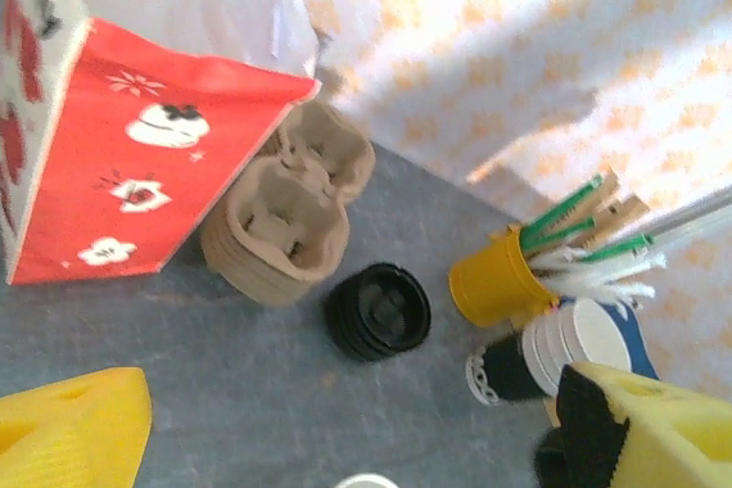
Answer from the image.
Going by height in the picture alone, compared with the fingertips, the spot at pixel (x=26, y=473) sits lower.
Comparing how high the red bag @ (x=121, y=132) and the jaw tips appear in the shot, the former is higher.
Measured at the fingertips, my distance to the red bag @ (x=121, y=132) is 20.9 centimeters.
